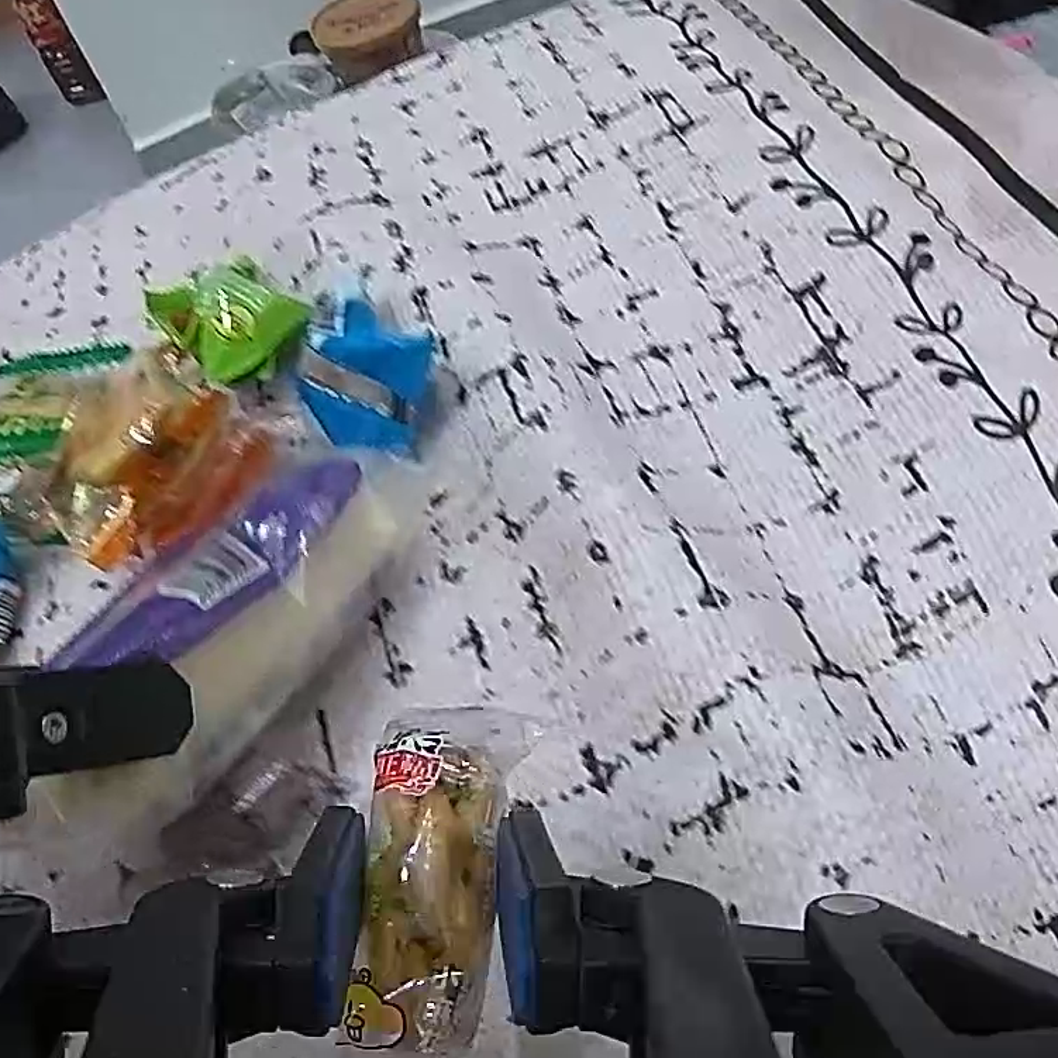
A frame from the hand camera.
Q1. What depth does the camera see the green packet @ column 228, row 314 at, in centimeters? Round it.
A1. About 31 cm.

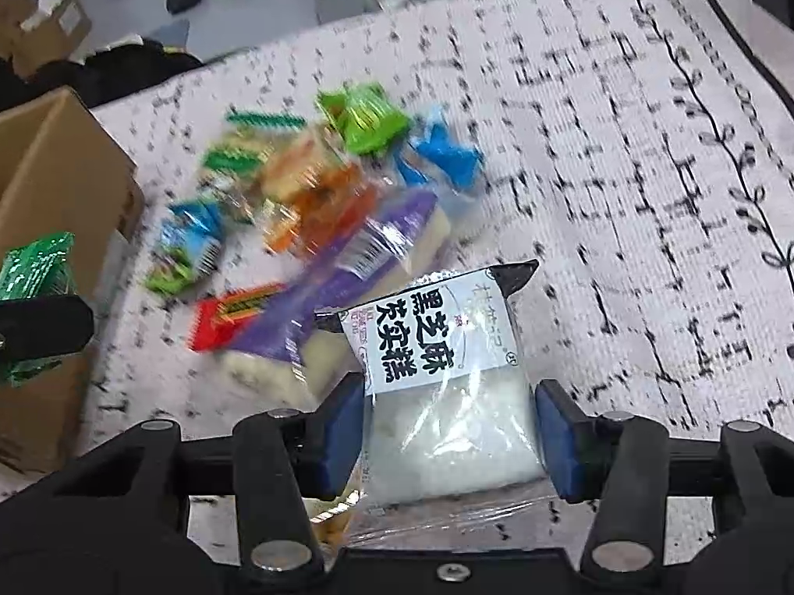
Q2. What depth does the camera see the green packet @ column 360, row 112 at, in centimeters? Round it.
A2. About 31 cm.

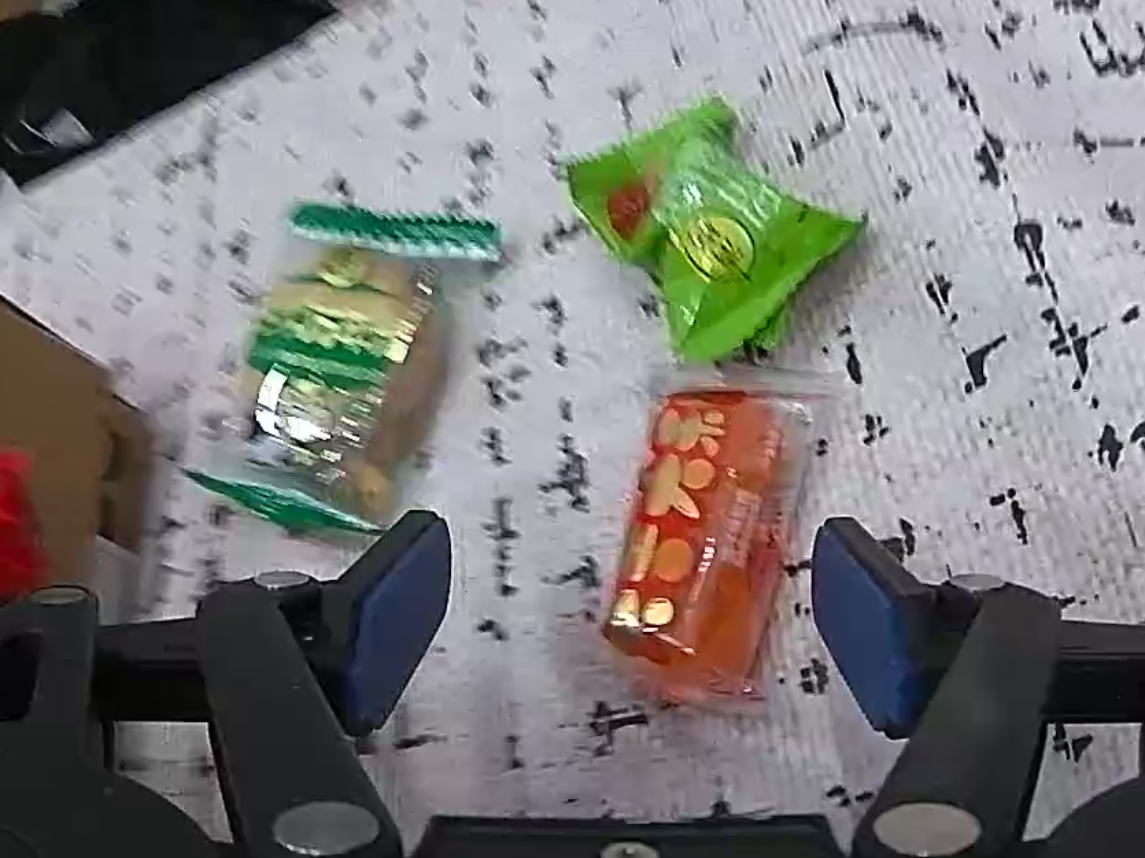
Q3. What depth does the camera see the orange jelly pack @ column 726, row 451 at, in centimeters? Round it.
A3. About 18 cm.

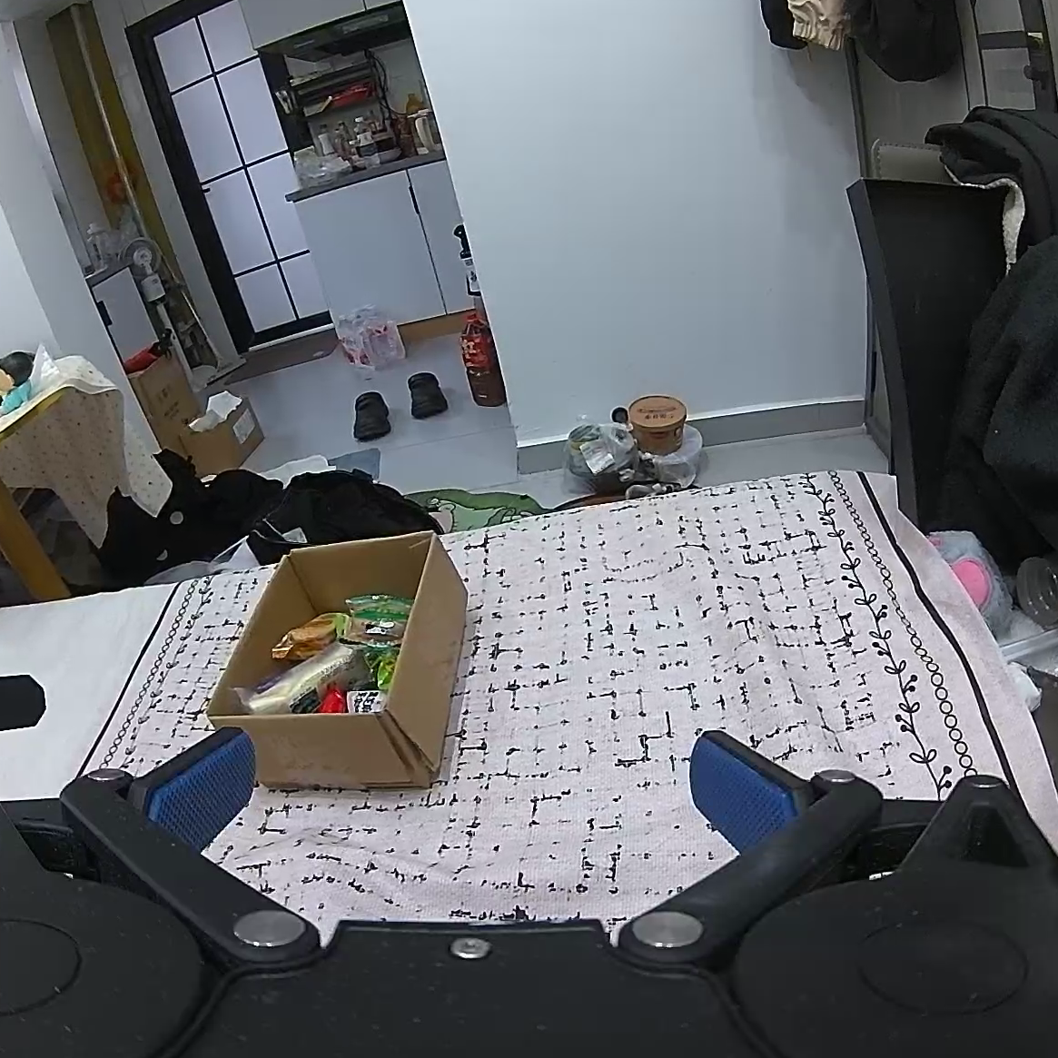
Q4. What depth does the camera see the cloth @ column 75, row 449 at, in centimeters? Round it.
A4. About 127 cm.

